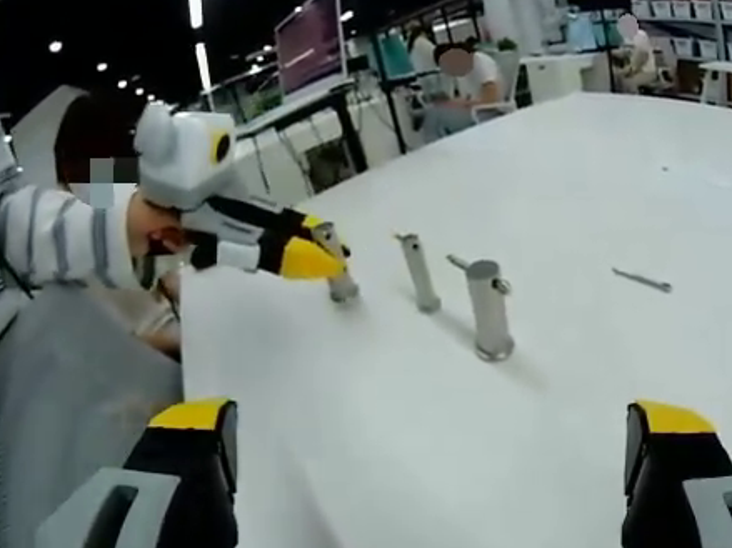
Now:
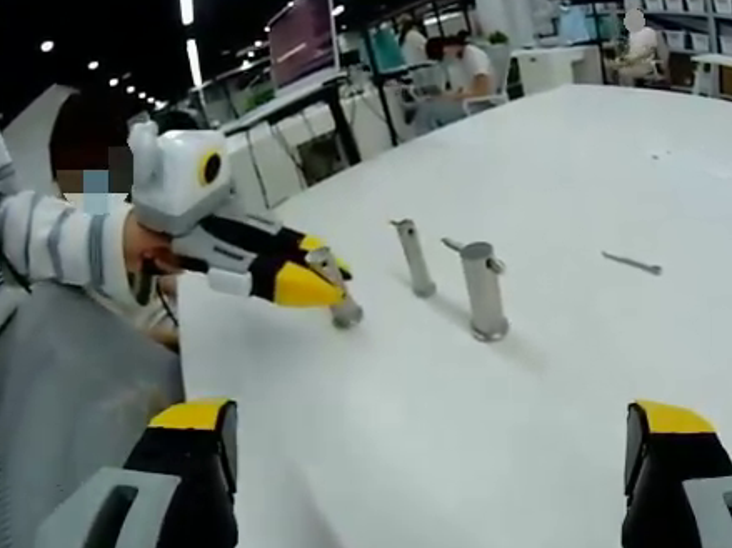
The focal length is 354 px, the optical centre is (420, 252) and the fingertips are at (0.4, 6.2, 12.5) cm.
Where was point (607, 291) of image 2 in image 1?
[613, 306]
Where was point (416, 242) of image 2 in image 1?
[420, 256]
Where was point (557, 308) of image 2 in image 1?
[564, 326]
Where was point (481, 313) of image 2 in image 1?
[486, 333]
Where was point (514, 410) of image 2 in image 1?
[517, 431]
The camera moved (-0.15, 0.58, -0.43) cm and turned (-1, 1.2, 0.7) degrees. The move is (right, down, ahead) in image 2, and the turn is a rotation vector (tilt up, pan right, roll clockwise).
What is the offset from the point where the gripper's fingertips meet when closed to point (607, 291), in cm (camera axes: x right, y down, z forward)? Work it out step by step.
Match in image 1: (613, 306)
Lens distortion: too large to triangulate
Depth by eye ≈ 23.0 cm
Right of the camera ≈ 13.5 cm
Down from the camera ≈ 2.9 cm
From the fingertips = (right, down, depth) − fingertips = (13.5, 2.9, 23.0) − (0.4, 6.2, 12.5) = (13.1, -3.3, 10.5) cm
Would the fingertips close on that exact spot? no
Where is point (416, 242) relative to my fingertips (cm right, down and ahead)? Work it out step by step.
Match in image 1: (420, 256)
Lens distortion: small
Without the rotation = (420, 256) rotated by (1, -1.2, -0.7) degrees = (413, 250)
Disparity in y = 250 − 242 = 8 px, too small to triangulate
Depth by eye ≈ 25.6 cm
Right of the camera = (x − centre x) × depth ÷ focal length = (416 − 420) × 25.6 ÷ 354 = -0.3 cm
Down from the camera = (y − centre y) × depth ÷ focal length = (242 − 252) × 25.6 ÷ 354 = -0.7 cm
From the fingertips = (right, down, depth) − fingertips = (-0.3, -0.7, 25.6) − (0.4, 6.2, 12.5) = (-0.7, -6.9, 13.1) cm
Would the fingertips close on that exact spot? no
